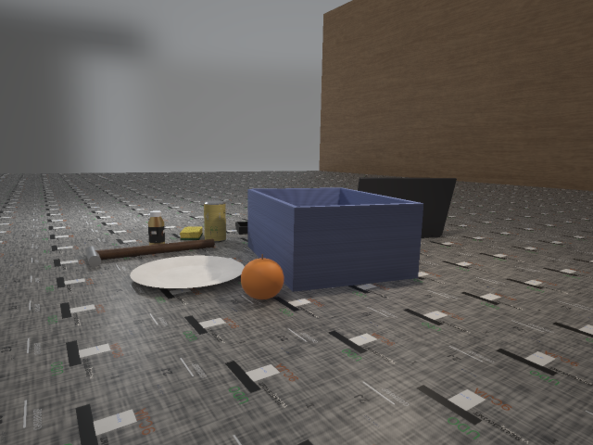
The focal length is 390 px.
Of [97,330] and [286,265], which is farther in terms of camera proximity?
[286,265]

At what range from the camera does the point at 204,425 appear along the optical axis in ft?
1.27

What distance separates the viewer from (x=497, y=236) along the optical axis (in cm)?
134.5

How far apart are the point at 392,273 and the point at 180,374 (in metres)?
0.52

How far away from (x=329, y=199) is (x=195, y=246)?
422 mm

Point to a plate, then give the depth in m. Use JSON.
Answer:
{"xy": [187, 272], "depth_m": 0.874}

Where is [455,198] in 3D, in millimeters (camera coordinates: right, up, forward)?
(1048, 156, 2546)

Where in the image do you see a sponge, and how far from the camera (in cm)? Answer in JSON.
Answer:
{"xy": [191, 234], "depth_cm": 120.6}

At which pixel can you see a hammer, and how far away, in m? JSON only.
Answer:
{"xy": [144, 250], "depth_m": 1.011}

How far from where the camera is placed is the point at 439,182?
122.2cm

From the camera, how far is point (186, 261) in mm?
935

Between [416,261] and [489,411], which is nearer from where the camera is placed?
[489,411]

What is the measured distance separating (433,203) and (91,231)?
114.8cm

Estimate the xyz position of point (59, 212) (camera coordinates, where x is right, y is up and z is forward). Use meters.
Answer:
(-1.039, 0.043, 1.695)

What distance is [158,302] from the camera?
704 millimetres

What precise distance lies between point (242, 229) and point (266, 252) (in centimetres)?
37.8

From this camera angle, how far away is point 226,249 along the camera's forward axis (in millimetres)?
1097

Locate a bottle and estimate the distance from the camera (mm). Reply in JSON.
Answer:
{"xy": [156, 228], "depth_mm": 1092}

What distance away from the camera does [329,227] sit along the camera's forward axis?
0.78 m

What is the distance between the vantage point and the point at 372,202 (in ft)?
3.35

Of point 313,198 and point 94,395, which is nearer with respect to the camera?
point 94,395
